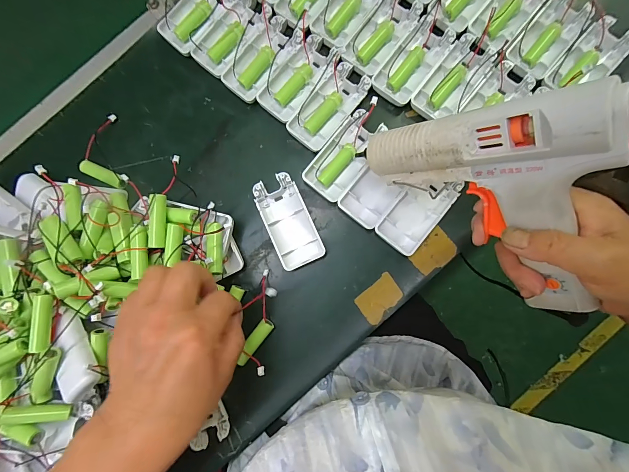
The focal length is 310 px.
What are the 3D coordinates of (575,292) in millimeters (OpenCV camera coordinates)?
(190, 41, 228)

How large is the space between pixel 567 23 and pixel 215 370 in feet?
1.525

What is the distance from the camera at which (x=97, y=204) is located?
1.000 ft

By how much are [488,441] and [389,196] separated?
21.5 cm

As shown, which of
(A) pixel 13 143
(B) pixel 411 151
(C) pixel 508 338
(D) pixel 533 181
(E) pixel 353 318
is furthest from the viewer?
(C) pixel 508 338

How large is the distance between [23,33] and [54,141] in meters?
0.183

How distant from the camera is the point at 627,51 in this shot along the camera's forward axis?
0.302 m

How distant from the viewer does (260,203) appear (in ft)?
1.060

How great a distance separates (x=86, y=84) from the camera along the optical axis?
35.7 cm

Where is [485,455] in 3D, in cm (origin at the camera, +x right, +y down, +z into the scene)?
(10.4, 13.3, 18.9)

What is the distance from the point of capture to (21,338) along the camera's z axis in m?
0.273

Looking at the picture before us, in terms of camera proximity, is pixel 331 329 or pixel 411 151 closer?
pixel 411 151

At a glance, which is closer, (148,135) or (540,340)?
(148,135)

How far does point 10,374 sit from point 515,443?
0.417 metres

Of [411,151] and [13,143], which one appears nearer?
[411,151]

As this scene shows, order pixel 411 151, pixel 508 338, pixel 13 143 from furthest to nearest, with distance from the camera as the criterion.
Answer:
1. pixel 508 338
2. pixel 13 143
3. pixel 411 151

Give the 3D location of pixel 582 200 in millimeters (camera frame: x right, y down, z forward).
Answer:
(182, -24, 212)

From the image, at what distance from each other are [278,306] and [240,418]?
115 millimetres

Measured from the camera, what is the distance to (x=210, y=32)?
1.108 ft

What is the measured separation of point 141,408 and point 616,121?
12.50 inches

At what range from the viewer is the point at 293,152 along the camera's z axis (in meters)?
0.335

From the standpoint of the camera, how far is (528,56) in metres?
0.312

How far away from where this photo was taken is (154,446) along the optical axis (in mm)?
199
